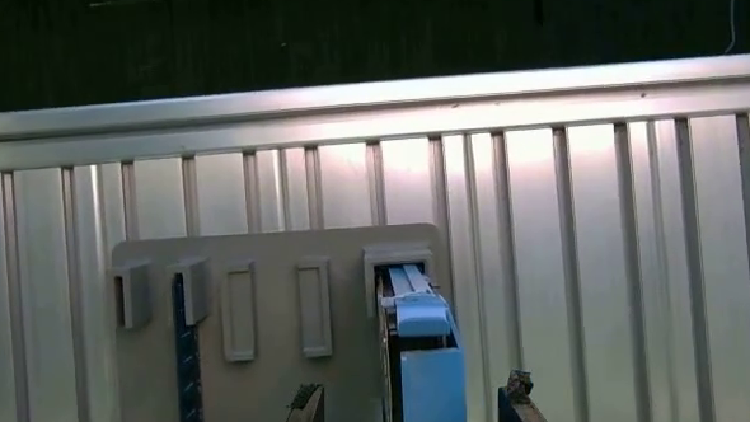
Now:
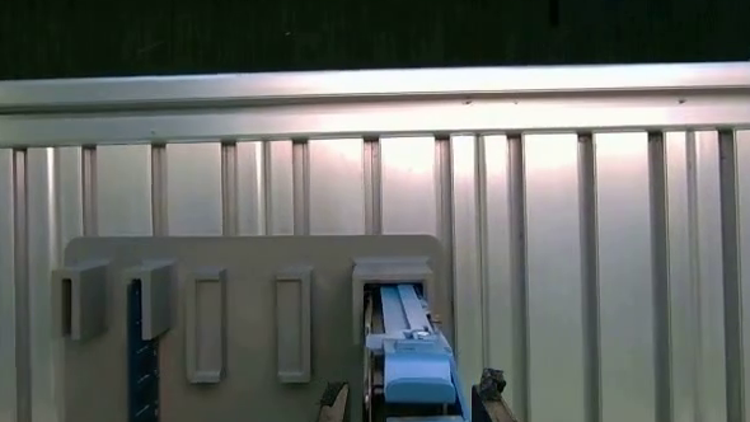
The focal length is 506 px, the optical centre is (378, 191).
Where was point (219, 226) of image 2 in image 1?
[244, 226]
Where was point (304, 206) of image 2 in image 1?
[318, 204]
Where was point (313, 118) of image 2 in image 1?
[320, 127]
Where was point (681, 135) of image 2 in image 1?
[643, 125]
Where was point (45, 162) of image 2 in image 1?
[89, 177]
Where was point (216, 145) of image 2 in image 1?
[238, 155]
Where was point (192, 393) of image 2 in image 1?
[229, 371]
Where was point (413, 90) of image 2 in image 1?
[407, 99]
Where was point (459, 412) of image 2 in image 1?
[455, 346]
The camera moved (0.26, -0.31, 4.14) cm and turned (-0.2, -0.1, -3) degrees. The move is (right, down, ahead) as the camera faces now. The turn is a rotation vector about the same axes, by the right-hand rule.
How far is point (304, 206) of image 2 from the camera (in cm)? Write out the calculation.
In image 1: (318, 204)
Lens distortion: small
With the camera's turn undone = (318, 204) rotated by (0.2, 0.1, 3) degrees = (318, 199)
Parallax in x = 318 - 304 = 14 px
Pixels from centre = 318 - 378 = -60 px
Depth = (focal length * move right - pixels from centre * move ahead) / parallax = (506 * 0.26 - (-60) * 4.14) / 14 = (131.56 - (-248.4)) / 14 = 379.96 / 14 = 27.1 cm
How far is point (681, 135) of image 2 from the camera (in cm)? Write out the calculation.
In image 1: (643, 125)
Lens distortion: small
With the camera's turn undone = (643, 125) rotated by (0.2, 0.1, 3) degrees = (647, 137)
Parallax in x = 647 - 681 = -34 px
Pixels from centre = 647 - 378 = 269 px
Depth = (focal length * move right - pixels from centre * move ahead) / parallax = (506 * 0.26 - 269 * 4.14) / (-34) = (131.56 - 1113.66) / (-34) = -982.1 / (-34) = 28.9 cm
